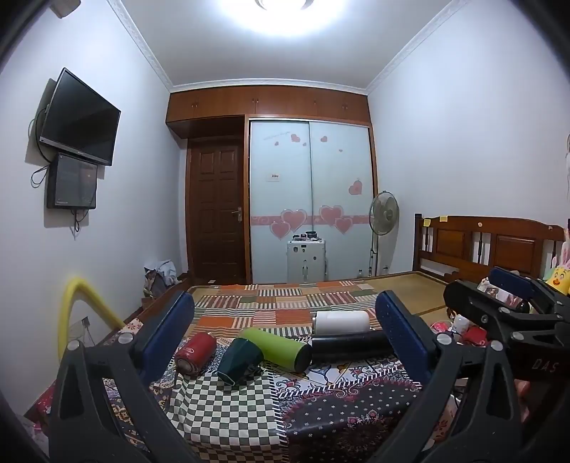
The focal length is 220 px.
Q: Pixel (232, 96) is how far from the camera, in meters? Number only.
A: 2.24
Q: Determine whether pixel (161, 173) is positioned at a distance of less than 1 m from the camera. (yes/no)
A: no
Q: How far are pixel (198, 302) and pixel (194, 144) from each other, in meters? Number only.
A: 2.49
